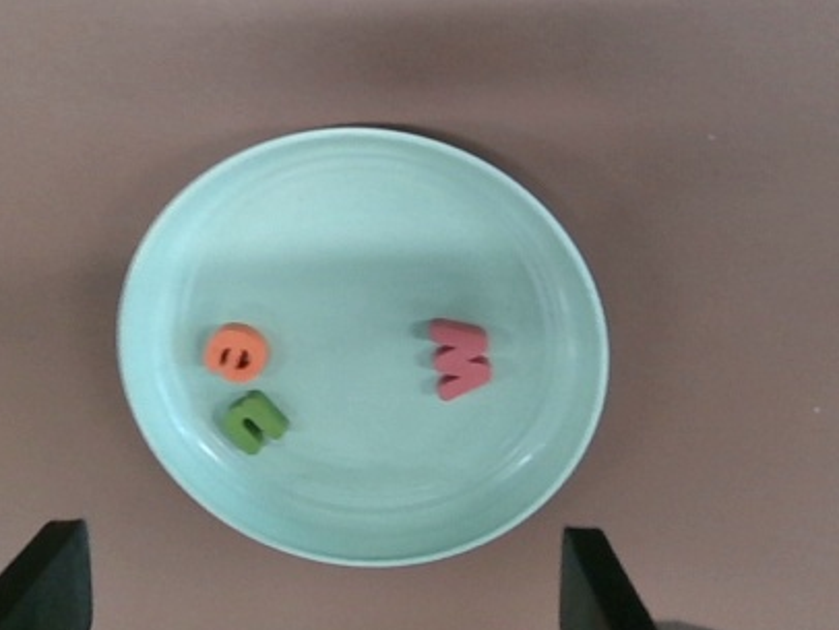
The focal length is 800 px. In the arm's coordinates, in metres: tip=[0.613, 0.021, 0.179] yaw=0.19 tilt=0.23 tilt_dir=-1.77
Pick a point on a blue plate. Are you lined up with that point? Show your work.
Blue plate: pixel (342, 238)
Going straight down, the gripper lands at: (392, 259)
Offset right in the image ≈ -0.021 m
Offset up in the image ≈ 0.009 m
Image right, in the arm's axes = (cos(yaw), sin(yaw)) = (cos(0.19), sin(0.19)) = (0.982, 0.189)
Image up, in the arm's axes = (-sin(yaw), cos(yaw)) = (-0.189, 0.982)
Move = offset right · image right + offset up · image up = -0.021 · (0.982, 0.189) + 0.009 · (-0.189, 0.982) = (-0.022, 0.005) m
New position = tip + move = (0.613, 0.021) + (-0.022, 0.005) = (0.591, 0.026) m
Distance to move = √((-0.022)² + 0.005²) = 0.023 m
Lined up (within 0.02 m)? 0.023 ≥ 0.02, so no
